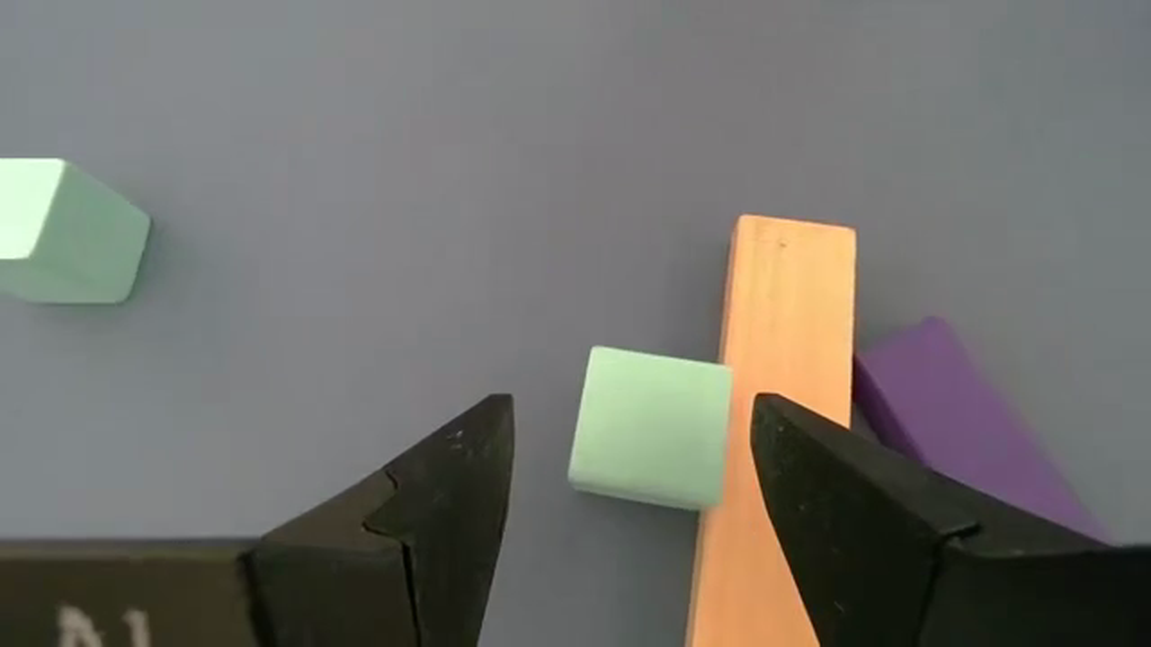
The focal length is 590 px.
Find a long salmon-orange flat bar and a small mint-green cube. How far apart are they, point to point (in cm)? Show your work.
Long salmon-orange flat bar: pixel (788, 324), depth ≈ 13.4 cm
Small mint-green cube: pixel (651, 426), depth ≈ 11.5 cm
Offset in the image plane ≈ 3.9 cm
Depth offset = 13.4 − 11.5 = 1.9 cm
Straight-line distance = √(offset in the image plane² + depth offset²) = √(3.9² + 1.9²) = 4.3 cm
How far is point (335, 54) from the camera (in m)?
0.192
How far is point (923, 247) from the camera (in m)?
0.156
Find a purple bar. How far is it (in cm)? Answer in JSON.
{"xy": [963, 423], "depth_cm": 12.7}
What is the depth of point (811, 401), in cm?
12.7
